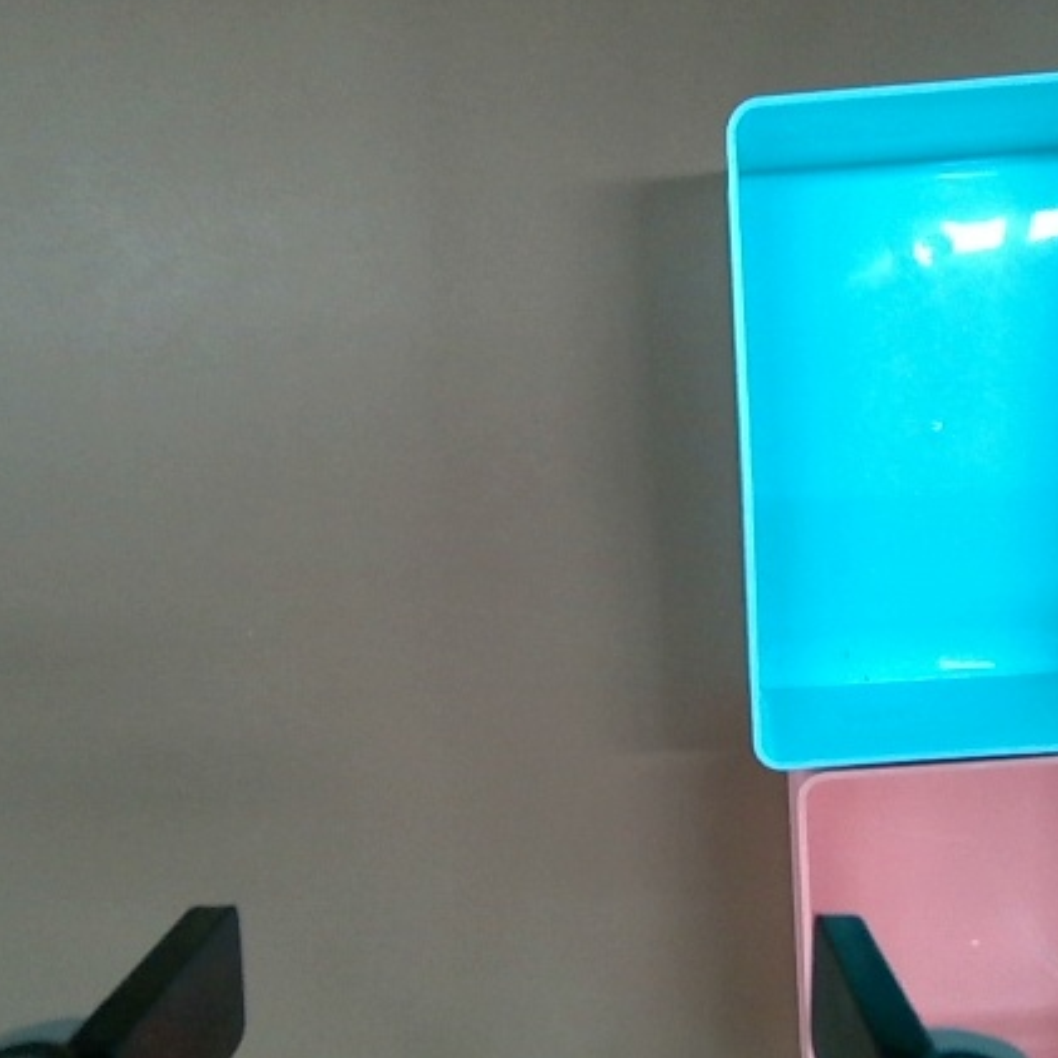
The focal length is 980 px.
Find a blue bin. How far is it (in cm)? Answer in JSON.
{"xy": [998, 277], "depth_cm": 54.2}
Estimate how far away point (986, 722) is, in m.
0.53
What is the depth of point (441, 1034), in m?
0.65
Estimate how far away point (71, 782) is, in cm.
62.1
